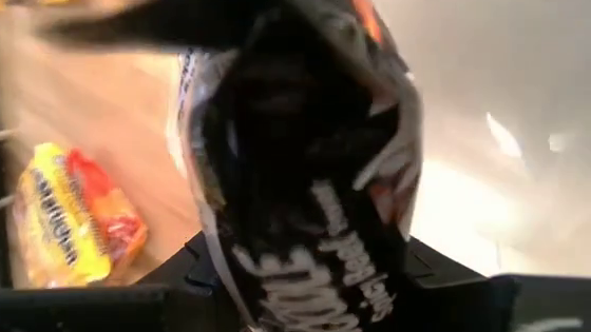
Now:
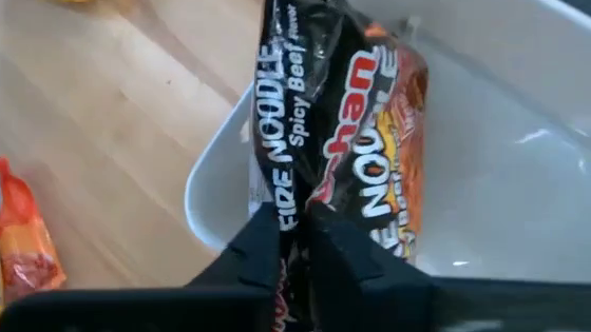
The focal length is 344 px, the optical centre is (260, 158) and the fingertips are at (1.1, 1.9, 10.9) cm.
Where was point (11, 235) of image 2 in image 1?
[98, 205]
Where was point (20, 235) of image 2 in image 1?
[104, 204]
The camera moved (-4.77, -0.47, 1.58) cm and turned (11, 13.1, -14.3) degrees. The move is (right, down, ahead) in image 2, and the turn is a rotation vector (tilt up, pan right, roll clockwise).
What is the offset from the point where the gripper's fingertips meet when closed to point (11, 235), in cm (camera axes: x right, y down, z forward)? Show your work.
Match in image 1: (98, 205)
Lens distortion: small
With the camera's turn undone = (98, 205) rotated by (-11, -13.1, 14.3) degrees = (-38, 226)
Disparity in x = -38 − 11 = -49 px
Pixels from centre = -38 − 260 = -298 px
Depth = (focal length × move right − pixels from centre × move ahead) / disparity = (344 × (-4.77) − (-298) × 1.58) / (-49) = (-1640.88 − (-470.84)) / (-49) = -1170.04 / (-49) = 23.9 cm
Right of the camera ≈ -17.6 cm
Down from the camera ≈ 5.4 cm
From the fingertips = (right, down, depth) − fingertips = (-17.6, 5.4, 23.9) − (1.1, 1.9, 10.9) = (-18.7, 3.5, 13.0) cm
Between the fingers? no
